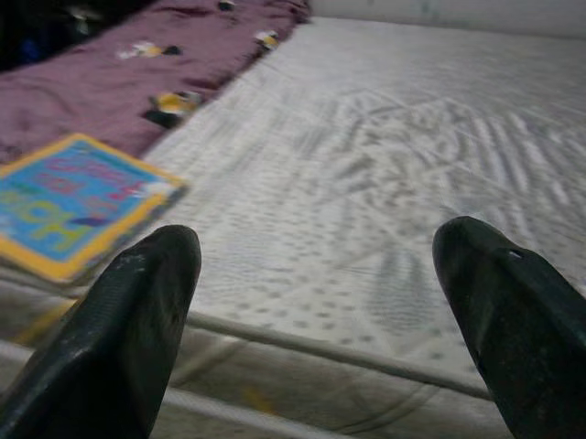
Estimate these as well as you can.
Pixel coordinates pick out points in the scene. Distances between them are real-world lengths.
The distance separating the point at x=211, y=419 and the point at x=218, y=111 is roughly 48.9 cm.
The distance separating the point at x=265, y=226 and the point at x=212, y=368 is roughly 15.7 cm.
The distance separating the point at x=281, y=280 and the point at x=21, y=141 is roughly 36.4 cm.
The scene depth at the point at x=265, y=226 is 40.3 cm.
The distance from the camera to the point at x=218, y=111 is 64.2 cm.
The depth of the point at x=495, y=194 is 46.5 cm.
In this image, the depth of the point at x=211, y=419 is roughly 31.4 cm.
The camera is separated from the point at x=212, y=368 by 29.9 cm.
